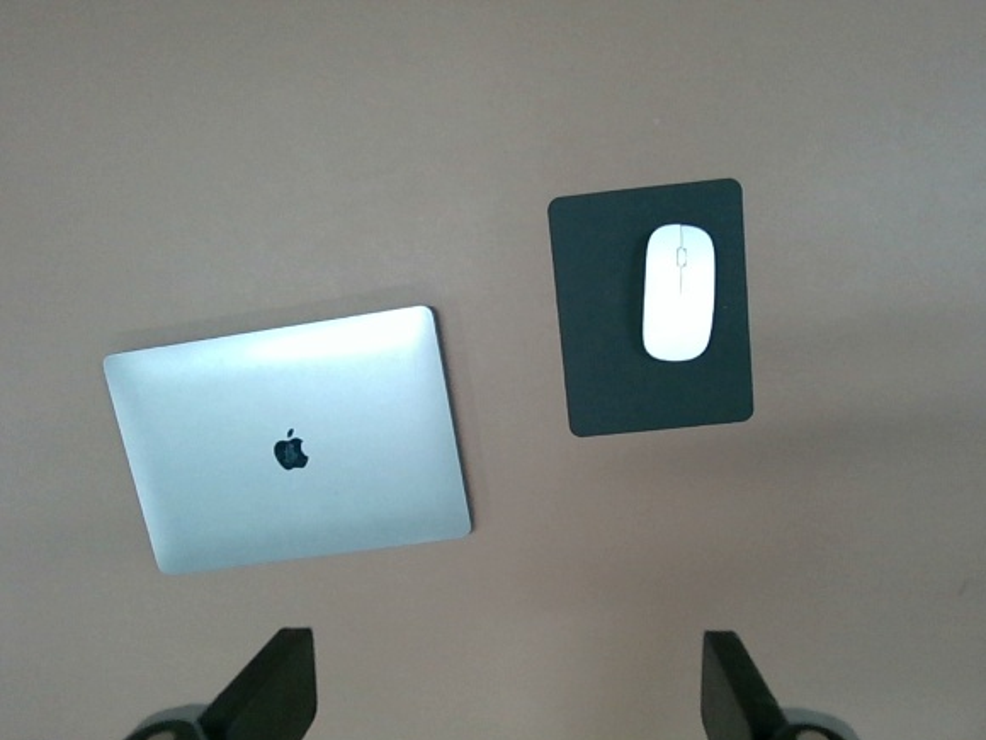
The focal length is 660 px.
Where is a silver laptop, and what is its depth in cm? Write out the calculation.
Location: (296, 441)
Edge pixels: (131, 470), (451, 419)
Span in pixels = sqrt((451 - 131)^2 + (470 - 419)^2) = 324 px
Actual span: about 30.5 cm
Distance = focal length * actual span / span in pixels = 660 * 30.5 / 324 = 62.1 cm
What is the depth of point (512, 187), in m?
0.56
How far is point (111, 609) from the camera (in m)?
0.64
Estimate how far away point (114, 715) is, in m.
0.66
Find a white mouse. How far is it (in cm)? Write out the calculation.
Location: (677, 296)
Edge pixels: (676, 361), (682, 225)
Span in pixels = sqrt((682 - 676)^2 + (361 - 225)^2) = 136 px
Actual span: about 11.2 cm
Distance = focal length * actual span / span in pixels = 660 * 11.2 / 136 = 54.4 cm
